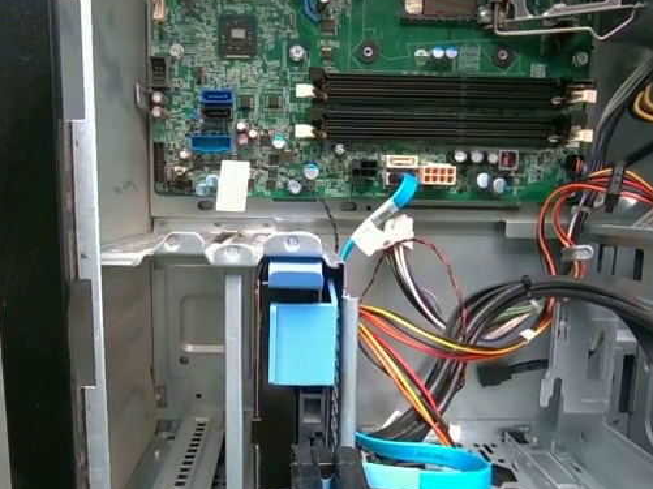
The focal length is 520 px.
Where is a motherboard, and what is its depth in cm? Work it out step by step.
Position in the image: (343, 72)
Opposite edges: (149, 77), (587, 77)
Size in the image = 587 - 149 = 438 px
Real size ≈ 24.0 cm
Depth = focal length * real size / size in the image = 520 * 24.0 / 438 = 28.5 cm
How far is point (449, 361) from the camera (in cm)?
26.0
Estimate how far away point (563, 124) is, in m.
0.275
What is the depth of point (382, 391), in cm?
32.5
